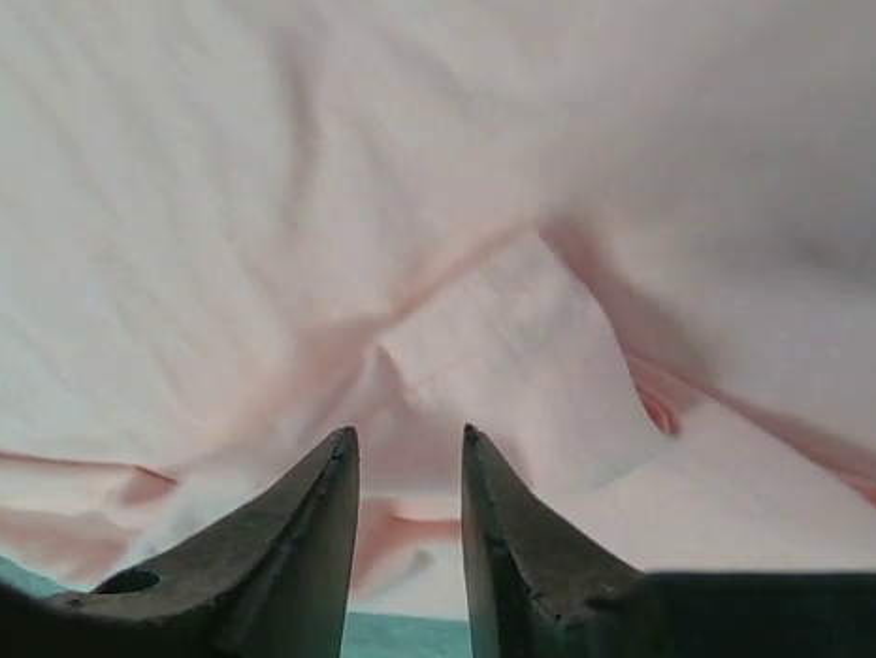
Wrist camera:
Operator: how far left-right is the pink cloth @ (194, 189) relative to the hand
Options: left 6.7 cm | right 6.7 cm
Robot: left 6.7 cm
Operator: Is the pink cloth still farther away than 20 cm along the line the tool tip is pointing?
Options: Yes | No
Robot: No
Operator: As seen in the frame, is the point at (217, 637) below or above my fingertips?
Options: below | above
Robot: below
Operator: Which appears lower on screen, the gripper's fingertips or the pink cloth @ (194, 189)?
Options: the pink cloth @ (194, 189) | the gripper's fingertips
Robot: the gripper's fingertips
